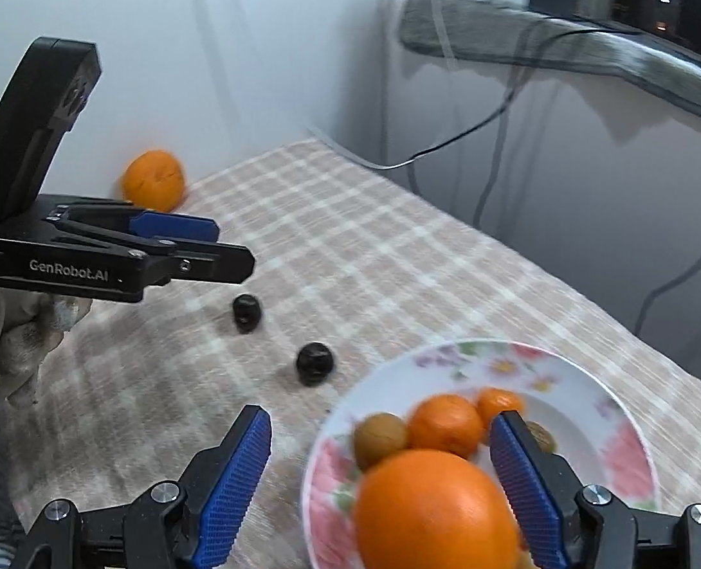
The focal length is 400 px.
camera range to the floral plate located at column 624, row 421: 16.6 centimeters
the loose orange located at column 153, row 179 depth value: 37.5 centimeters
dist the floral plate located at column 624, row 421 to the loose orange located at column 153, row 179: 45.4 centimeters
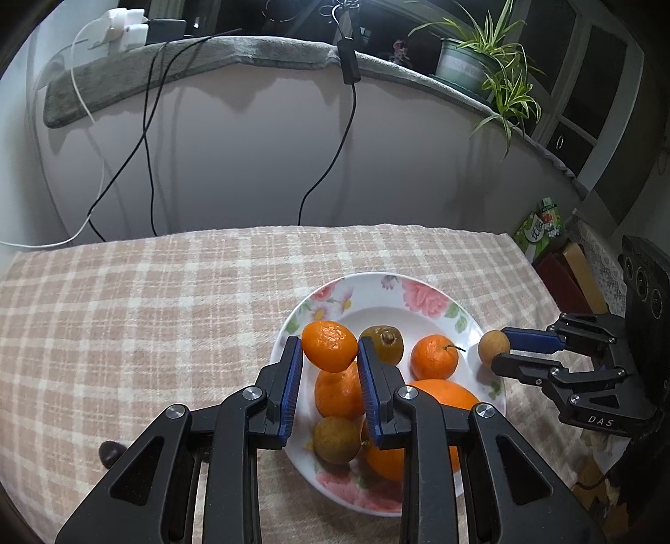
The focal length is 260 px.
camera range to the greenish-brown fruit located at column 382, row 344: 16.3 centimeters
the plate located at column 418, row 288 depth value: 20.8 centimeters
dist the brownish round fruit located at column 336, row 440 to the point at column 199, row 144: 37.2 centimeters
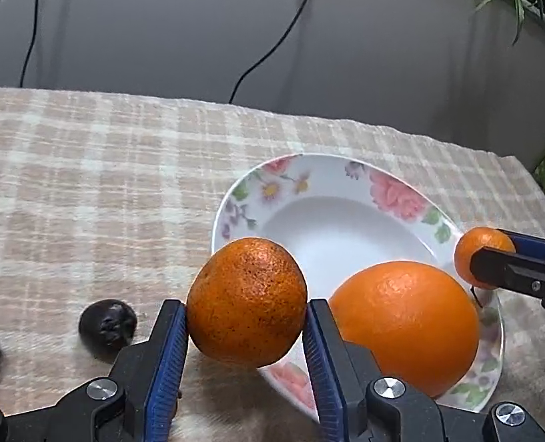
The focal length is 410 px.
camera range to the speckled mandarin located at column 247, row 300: 11.1 centimeters
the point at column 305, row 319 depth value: 11.7 centimeters
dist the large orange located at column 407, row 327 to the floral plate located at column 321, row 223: 10.7 centimeters
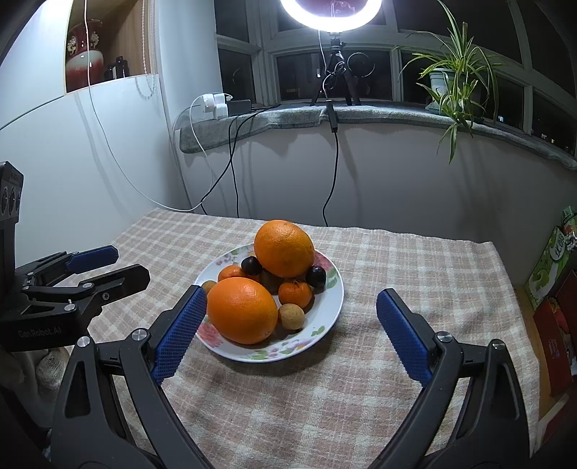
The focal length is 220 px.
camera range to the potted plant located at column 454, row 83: 23.3 centimeters
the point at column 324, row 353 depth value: 19.7 centimeters
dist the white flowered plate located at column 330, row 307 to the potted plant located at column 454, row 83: 39.7 centimeters
